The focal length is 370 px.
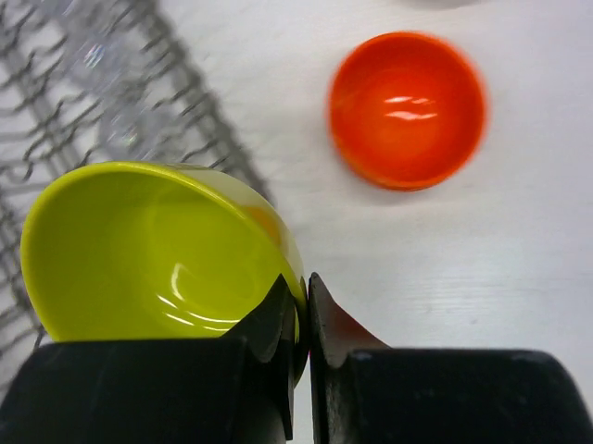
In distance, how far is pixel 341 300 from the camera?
327 millimetres

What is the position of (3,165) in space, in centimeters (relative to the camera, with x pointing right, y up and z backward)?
(-30.6, 6.4, -36.6)

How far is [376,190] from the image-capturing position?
31.9 centimetres

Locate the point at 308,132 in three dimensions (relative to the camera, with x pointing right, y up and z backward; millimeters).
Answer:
(4, 85, -325)

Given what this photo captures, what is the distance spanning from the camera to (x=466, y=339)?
314mm

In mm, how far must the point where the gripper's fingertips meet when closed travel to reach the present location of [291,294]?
28

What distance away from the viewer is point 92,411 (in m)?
0.03

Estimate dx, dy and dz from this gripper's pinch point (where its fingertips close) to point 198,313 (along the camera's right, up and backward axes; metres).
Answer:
(-0.050, -0.024, -0.030)

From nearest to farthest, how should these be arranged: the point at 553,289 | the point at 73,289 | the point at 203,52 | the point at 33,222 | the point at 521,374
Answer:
the point at 521,374 < the point at 33,222 < the point at 73,289 < the point at 553,289 < the point at 203,52

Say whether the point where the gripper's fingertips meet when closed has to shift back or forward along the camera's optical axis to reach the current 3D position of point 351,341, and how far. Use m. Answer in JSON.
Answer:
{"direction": "back", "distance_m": 0.068}

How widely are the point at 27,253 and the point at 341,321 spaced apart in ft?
0.40

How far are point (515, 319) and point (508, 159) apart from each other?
136 millimetres

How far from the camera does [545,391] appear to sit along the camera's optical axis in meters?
0.03

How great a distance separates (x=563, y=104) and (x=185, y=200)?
1.017 ft

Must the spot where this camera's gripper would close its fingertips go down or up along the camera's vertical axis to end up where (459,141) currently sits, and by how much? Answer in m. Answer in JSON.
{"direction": "up", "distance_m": 0.079}

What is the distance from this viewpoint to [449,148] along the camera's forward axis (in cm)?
26.2

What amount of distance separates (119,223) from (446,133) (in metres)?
0.22

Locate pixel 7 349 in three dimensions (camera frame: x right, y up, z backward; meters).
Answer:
(-0.308, -0.127, -0.375)

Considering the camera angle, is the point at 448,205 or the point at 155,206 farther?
the point at 448,205

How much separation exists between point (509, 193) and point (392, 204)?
9.7cm

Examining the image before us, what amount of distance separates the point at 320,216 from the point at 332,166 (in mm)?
46

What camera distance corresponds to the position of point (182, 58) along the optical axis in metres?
0.34

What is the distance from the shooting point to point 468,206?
0.31 m

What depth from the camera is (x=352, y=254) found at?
1.063 feet

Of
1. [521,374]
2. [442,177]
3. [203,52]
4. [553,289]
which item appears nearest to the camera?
[521,374]

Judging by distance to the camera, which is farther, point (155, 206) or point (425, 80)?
point (425, 80)

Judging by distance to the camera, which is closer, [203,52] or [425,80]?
[425,80]
